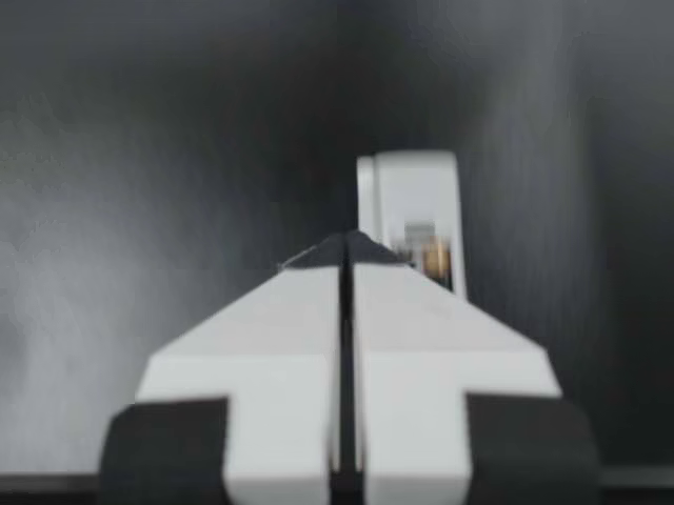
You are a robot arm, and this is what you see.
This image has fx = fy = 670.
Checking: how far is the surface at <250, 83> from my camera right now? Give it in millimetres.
427 mm
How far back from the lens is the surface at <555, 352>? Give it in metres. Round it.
0.34 m
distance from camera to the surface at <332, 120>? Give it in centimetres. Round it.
41 cm
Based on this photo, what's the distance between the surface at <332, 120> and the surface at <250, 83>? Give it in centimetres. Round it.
6 cm
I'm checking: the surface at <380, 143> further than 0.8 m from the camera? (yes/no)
no
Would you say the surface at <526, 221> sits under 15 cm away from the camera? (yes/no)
no
